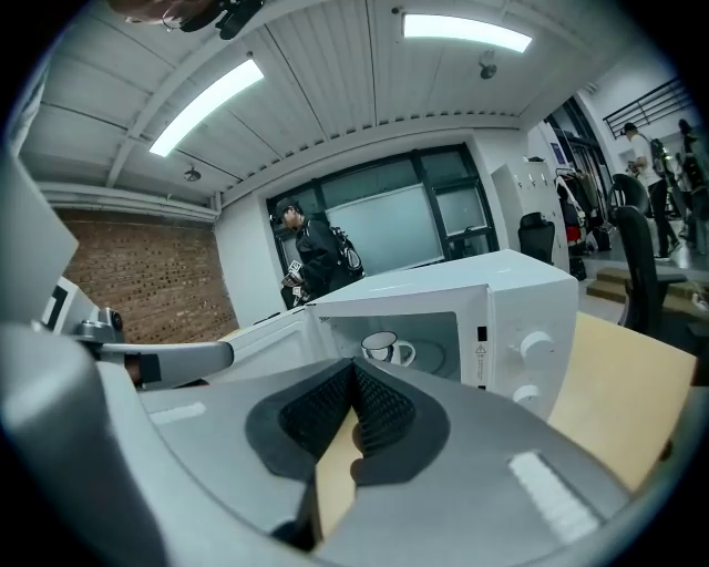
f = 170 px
How far into the scene is the white cup located at (x=384, y=347), counting from the camera?
A: 0.56 m B: 0.31 m
B
Point (x=369, y=302) is how far from the white cup located at (x=384, y=347)?
A: 0.02 m B: 0.23 m C: 0.05 m D: 0.11 m
D
Range to point (x=483, y=287)?
A: 0.17 m B: 0.32 m C: 0.09 m D: 0.05 m
A
Pick the nearer of point (x=349, y=174) and point (x=369, y=302).
A: point (x=349, y=174) B: point (x=369, y=302)
B
At what distance from the camera does point (x=486, y=239) appear?
A: 3.72 m B: 2.24 m C: 6.16 m
B
Report the depth value at point (x=261, y=298).
A: 4.91 m B: 2.58 m
B
Distance of point (x=269, y=186) from camera < 5.6 m?
A: No B: Yes
B
I want to know how far point (x=443, y=227) is from the camera.
A: 6.74 m B: 3.93 m C: 1.34 m D: 2.30 m
D
